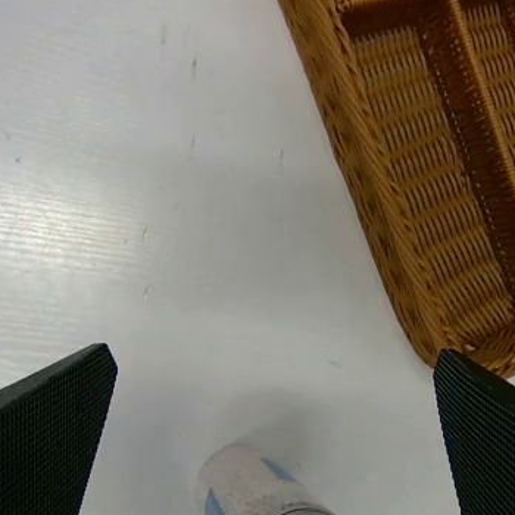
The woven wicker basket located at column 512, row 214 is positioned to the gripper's right.
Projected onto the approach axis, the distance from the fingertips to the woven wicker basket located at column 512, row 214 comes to 9 in.
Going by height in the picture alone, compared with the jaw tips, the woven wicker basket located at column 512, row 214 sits higher.
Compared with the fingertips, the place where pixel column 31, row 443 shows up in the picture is lower.
